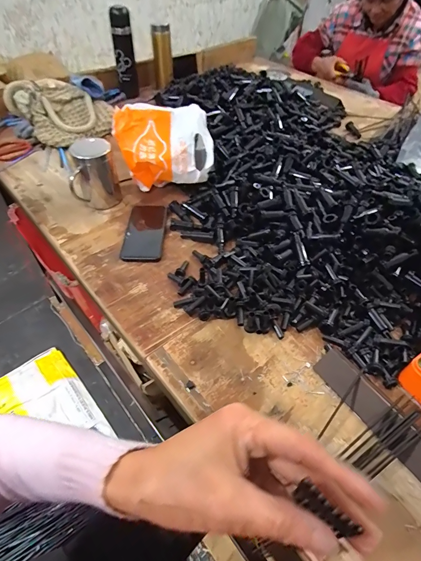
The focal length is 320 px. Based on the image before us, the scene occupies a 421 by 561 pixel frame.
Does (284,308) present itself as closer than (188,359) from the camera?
No

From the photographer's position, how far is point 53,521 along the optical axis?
0.442 meters

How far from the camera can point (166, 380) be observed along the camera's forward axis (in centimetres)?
44.4

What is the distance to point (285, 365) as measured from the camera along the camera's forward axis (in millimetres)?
459

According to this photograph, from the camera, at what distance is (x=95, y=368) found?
120.1 cm

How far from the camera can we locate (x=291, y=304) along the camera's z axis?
51.3 cm

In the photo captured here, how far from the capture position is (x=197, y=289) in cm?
53.2

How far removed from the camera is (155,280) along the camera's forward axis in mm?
559

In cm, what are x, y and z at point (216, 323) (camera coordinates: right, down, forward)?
(0.9, 6.7, 50.6)

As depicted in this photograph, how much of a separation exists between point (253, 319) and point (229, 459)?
1.007ft

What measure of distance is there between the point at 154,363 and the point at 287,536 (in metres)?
0.305

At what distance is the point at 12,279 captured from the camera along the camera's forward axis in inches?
56.80

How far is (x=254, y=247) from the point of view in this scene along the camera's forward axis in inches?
23.59

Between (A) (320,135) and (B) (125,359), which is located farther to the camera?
(B) (125,359)

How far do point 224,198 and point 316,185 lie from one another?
18.9 centimetres

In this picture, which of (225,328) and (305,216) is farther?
(305,216)

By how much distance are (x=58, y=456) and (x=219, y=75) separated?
1.090m

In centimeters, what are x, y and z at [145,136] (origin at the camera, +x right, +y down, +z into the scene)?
(-13.2, -29.0, 65.0)

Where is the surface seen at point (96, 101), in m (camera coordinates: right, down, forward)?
(-0.317, -0.495, 0.892)

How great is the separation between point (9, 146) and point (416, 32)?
1442 mm

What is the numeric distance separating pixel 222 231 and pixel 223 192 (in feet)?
0.316

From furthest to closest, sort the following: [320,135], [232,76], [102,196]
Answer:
[232,76], [320,135], [102,196]

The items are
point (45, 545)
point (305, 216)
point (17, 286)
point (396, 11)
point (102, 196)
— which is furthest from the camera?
point (17, 286)
